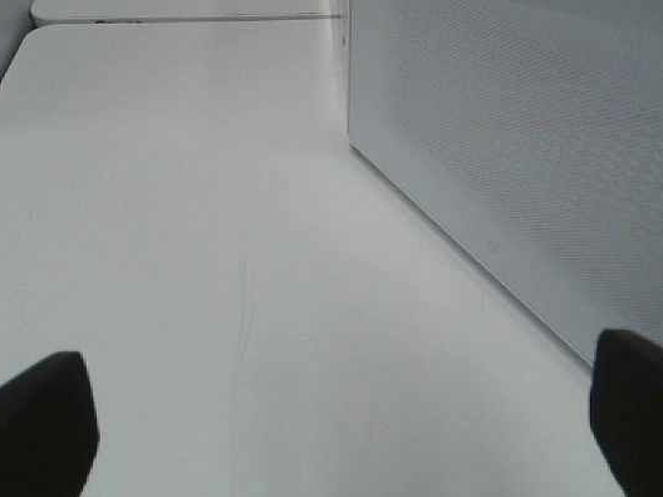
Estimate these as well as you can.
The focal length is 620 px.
[request] Estimate depth: the spot at (539, 424).
a: 106 millimeters b: 370 millimeters c: 198 millimeters d: 57 millimeters
[reply] b
[request] Measure the straight-line distance from the spot at (539, 424) to the spot at (44, 461).
a: 323 millimeters b: 768 millimeters c: 209 millimeters d: 498 millimeters
[reply] a
[request] Which one is closer to the lens, the spot at (589, 432) or the spot at (617, 114), in this image?
a: the spot at (589, 432) b: the spot at (617, 114)
[reply] b
[request] Would you say the spot at (44, 461) sits under 200 millimeters away from the camera?
a: Yes b: No
[reply] a
[request] how far the spot at (589, 432) from the spot at (355, 54)
a: 299 millimeters b: 177 millimeters
[reply] a
[request] For this image, determine the depth of the spot at (328, 206).
a: 761 millimeters b: 491 millimeters c: 205 millimeters d: 317 millimeters
[reply] b
